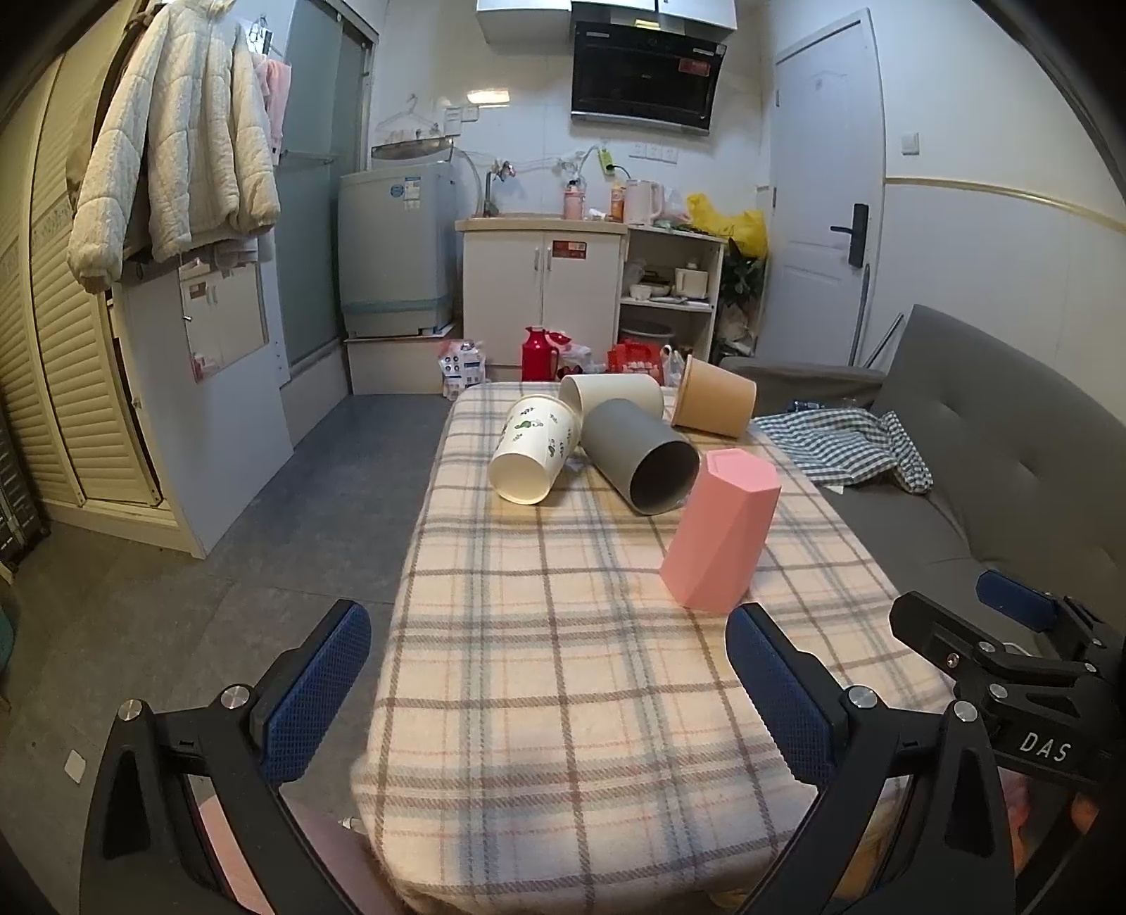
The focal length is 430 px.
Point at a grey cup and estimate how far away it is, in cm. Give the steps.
Position in the image: (635, 443)
Edge pixels: (610, 483), (666, 424)
Size in pixels = sqrt((666 - 610)^2 + (483 - 424)^2) = 81 px
True size ≈ 6.8 cm
Distance = focal length * true size / size in pixels = 430 * 6.8 / 81 = 36.1 cm
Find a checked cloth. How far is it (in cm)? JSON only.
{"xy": [568, 745], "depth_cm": 19.0}
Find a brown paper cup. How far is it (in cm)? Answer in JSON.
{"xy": [713, 398], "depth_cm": 46.0}
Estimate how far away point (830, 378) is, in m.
1.02
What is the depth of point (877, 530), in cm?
66.2
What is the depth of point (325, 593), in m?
0.91
